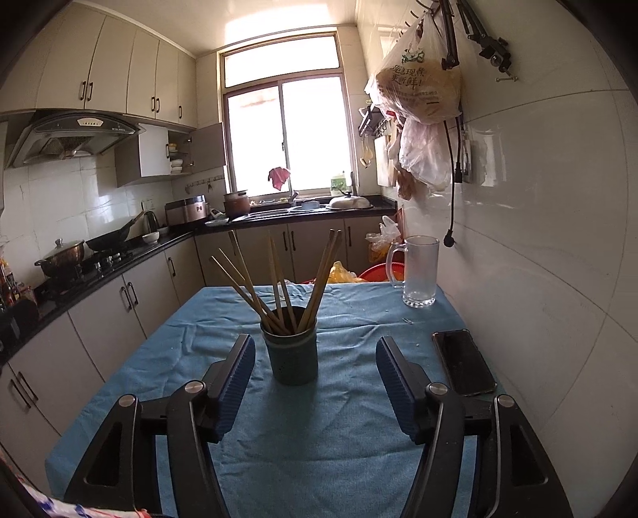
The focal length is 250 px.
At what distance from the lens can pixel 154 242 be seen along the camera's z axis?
1.405 m

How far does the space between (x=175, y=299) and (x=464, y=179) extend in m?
1.641

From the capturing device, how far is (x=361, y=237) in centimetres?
156.3

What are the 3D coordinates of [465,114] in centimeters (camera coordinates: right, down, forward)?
(40.2, -42.9, 45.6)

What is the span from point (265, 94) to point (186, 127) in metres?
0.789

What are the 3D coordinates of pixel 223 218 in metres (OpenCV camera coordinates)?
(-0.711, -0.442, 1.793)

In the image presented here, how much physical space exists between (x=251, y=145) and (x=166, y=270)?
1.403m

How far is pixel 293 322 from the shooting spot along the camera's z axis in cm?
37.4

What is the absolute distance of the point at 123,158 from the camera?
1253 mm

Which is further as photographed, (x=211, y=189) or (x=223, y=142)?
(x=211, y=189)

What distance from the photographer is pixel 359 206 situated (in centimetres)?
159.1

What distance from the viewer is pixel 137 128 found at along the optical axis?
1020 mm

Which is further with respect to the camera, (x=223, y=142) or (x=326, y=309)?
(x=223, y=142)

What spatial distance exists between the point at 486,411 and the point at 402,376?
0.122 feet

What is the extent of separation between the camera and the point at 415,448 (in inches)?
8.76

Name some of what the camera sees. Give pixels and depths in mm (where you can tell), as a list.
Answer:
- glass mug [419,271]
- black phone [463,361]: 336 mm
- dark green cup [293,355]: 327 mm
- blue cloth [339,430]: 269 mm

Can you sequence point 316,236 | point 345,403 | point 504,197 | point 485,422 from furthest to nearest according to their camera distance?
point 316,236 > point 504,197 > point 345,403 > point 485,422

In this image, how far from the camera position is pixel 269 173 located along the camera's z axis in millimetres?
1787
